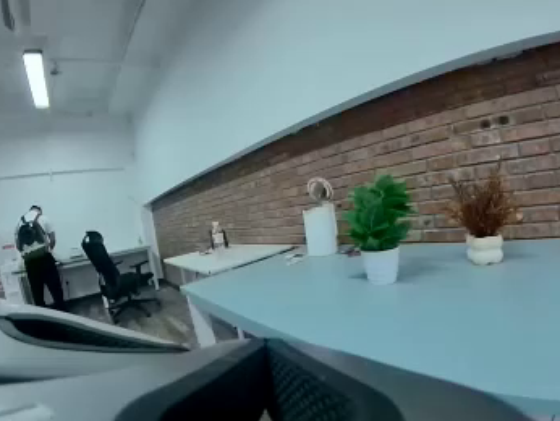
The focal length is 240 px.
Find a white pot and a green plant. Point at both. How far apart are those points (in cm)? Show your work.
White pot: at (381, 266), depth ≈ 57.5 cm
Green plant: at (381, 208), depth ≈ 55.2 cm
Difference across the image ≈ 14.5 cm
Depth difference = 57.5 - 55.2 = 2.3 cm
Straight-line distance = √(difference across the image² + depth difference²) = √(14.5² + 2.3²) = 14.7 cm
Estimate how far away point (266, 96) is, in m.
1.28
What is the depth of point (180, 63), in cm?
202.9
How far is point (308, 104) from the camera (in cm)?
108.8
